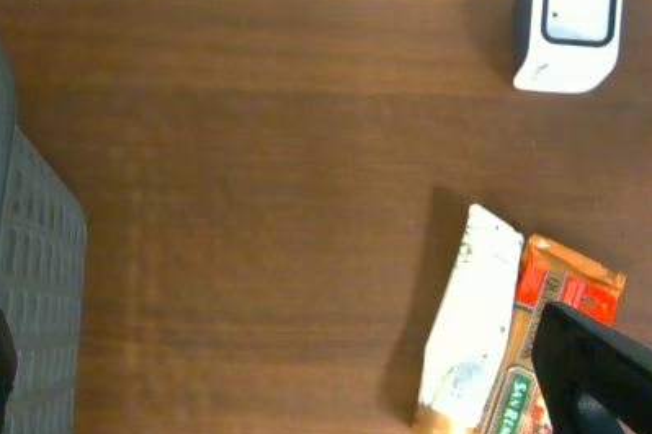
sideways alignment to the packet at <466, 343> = 17 cm to the right.
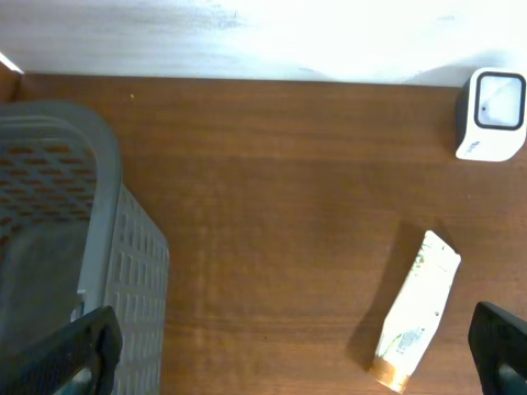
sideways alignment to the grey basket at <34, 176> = 28 cm to the left.
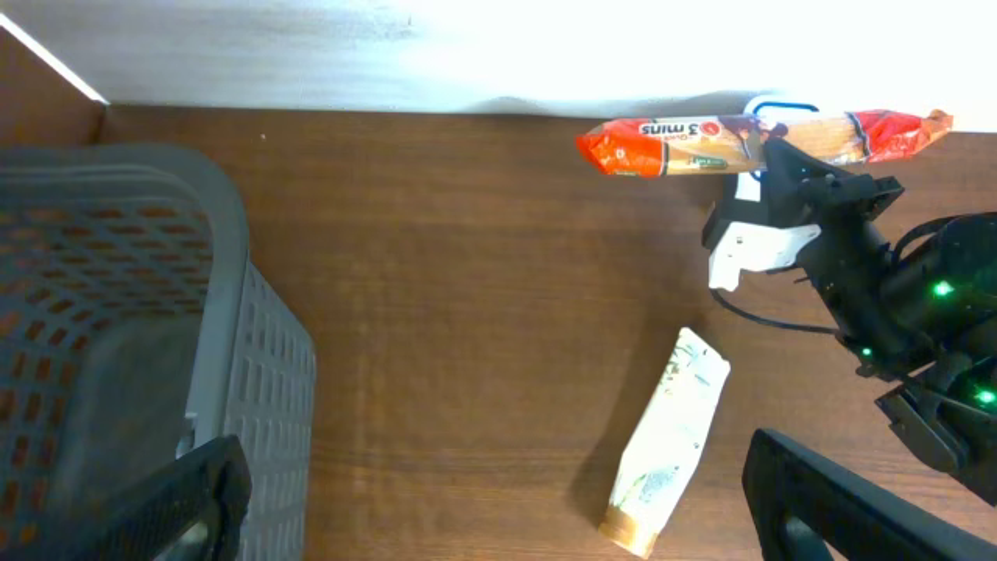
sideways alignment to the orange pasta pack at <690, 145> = 17 cm to the right.
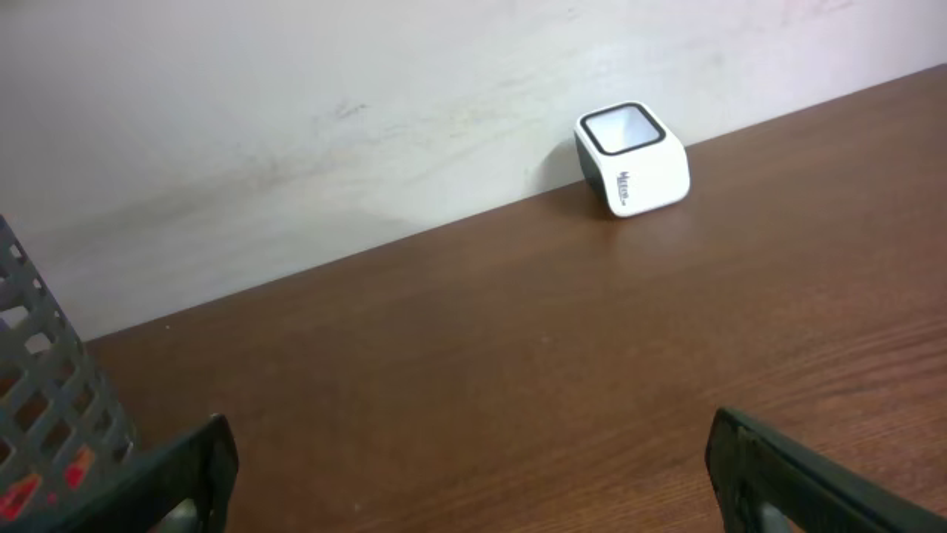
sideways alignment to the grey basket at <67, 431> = 25 cm to the left.
